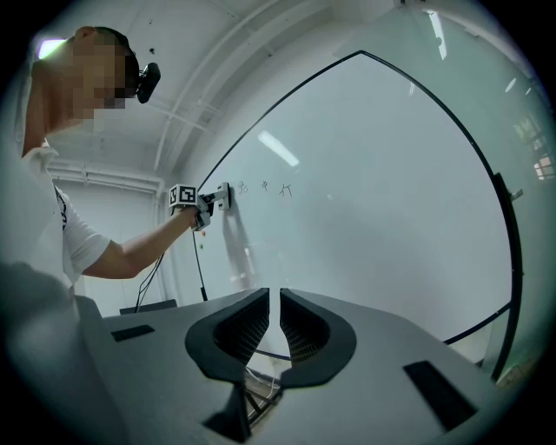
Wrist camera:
(1) If I'm looking through this camera, how far away is point x=167, y=280?
Options: 11169 mm | 1516 mm | 2949 mm | 5739 mm
Solution: 1516 mm
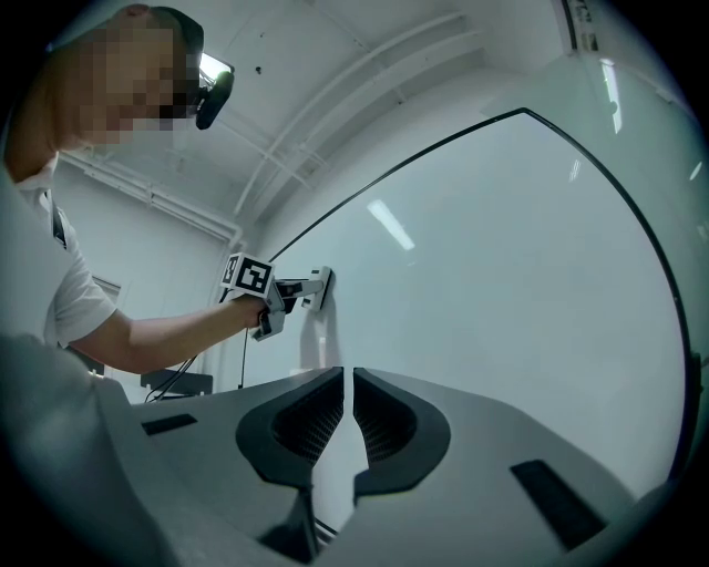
(2) If I'm looking through this camera, how far away is point x=268, y=167?
Options: 5964 mm | 1716 mm | 11118 mm | 3199 mm
Solution: 1716 mm
